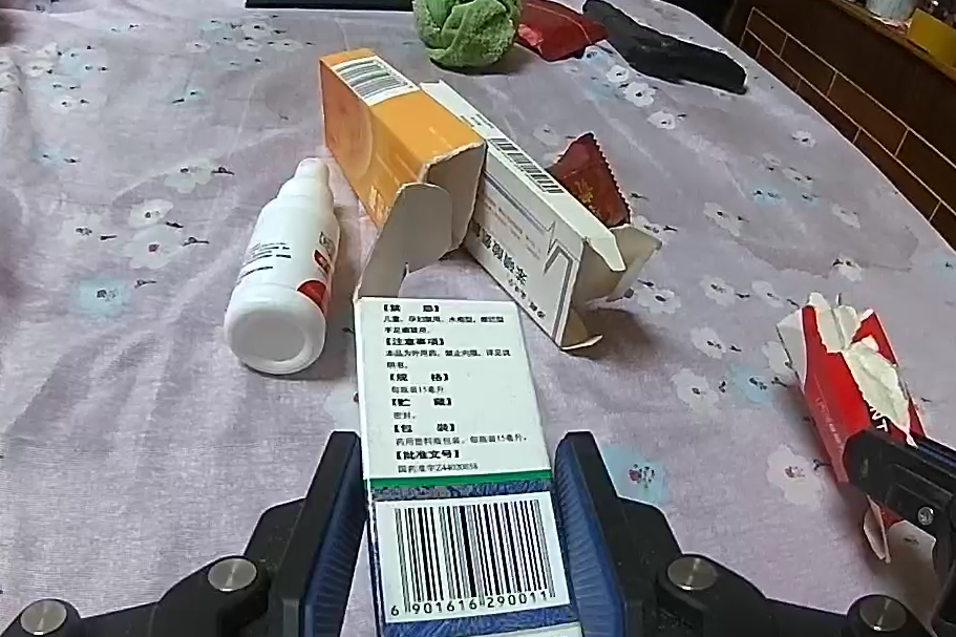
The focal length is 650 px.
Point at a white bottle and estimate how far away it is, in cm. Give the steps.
Pixel: (290, 269)
Edges: (244, 258), (335, 273)
Size in the image = sqrt((335 - 244)^2 + (273 - 258)^2) = 92 px
Physical size ≈ 2.8 cm
Distance = focal length * physical size / size in the image = 650 * 2.8 / 92 = 19.8 cm
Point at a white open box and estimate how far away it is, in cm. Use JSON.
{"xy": [550, 235], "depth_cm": 20.3}
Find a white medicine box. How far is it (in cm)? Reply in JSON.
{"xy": [455, 425], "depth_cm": 11.6}
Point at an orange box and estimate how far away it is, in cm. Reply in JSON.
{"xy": [389, 132], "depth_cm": 22.8}
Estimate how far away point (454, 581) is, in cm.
9.8
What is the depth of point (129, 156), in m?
0.26
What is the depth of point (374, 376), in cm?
12.0
